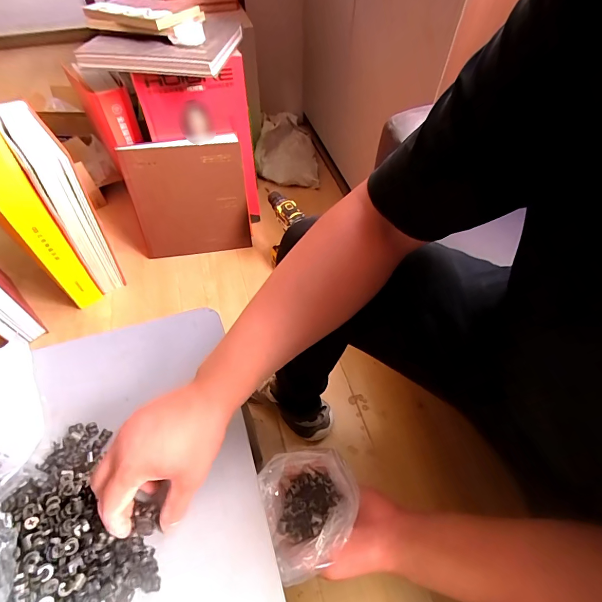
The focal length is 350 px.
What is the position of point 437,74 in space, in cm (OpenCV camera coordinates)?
(58.7, -97.1, 151.0)

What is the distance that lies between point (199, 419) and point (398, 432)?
2.120 feet

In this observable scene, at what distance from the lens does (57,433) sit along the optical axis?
0.40 meters

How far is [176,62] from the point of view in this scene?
2.704 feet

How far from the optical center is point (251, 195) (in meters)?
1.17

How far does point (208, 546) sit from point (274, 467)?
99 mm

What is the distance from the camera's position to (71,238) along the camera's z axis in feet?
3.02

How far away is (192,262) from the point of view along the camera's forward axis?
1.19 meters

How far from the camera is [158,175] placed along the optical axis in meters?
1.03

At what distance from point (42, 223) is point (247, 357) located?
31.86 inches

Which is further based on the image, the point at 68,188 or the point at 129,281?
the point at 129,281

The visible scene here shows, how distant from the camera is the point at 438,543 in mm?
348

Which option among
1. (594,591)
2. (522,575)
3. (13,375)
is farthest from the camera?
(13,375)

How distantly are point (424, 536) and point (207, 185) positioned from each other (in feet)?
3.27

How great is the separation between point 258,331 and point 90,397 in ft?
0.84

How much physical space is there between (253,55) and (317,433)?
3.656 feet

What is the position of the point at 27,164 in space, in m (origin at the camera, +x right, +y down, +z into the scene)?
(-0.598, -0.300, 0.771)

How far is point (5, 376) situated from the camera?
0.44m

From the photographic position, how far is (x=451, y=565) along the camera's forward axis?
33.1 cm

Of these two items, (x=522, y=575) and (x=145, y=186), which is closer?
(x=522, y=575)

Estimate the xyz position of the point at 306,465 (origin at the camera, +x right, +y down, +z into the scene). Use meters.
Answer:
(0.006, 0.197, 0.422)

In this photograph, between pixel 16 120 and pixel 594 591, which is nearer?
pixel 594 591

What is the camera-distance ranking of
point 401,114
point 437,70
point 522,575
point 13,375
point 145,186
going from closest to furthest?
point 522,575, point 13,375, point 401,114, point 145,186, point 437,70
